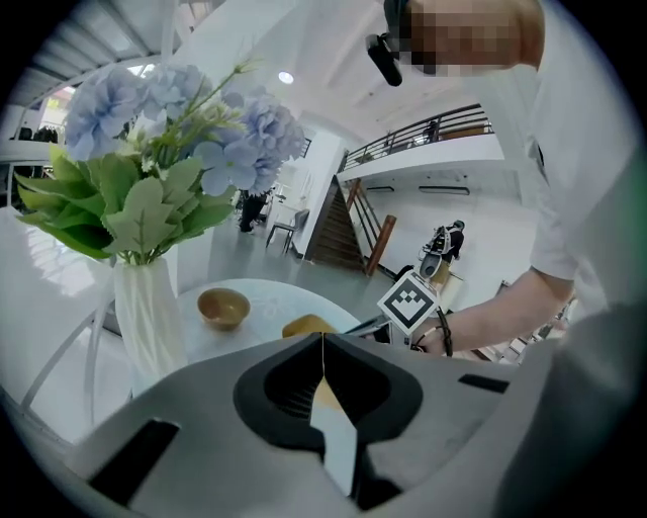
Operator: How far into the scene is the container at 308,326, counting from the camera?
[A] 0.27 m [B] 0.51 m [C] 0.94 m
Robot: [A] 0.27 m
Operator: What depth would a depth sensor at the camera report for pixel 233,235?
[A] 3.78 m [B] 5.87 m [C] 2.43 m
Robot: [C] 2.43 m
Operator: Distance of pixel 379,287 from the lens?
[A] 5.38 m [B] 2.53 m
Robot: [B] 2.53 m
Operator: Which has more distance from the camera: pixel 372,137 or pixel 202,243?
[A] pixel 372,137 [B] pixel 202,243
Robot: [A] pixel 372,137
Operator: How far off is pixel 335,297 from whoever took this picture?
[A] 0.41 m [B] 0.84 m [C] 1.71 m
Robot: [C] 1.71 m
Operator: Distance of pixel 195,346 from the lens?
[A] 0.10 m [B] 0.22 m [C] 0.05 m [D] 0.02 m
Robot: [B] 0.22 m
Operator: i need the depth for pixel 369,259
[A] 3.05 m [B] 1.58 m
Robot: [A] 3.05 m
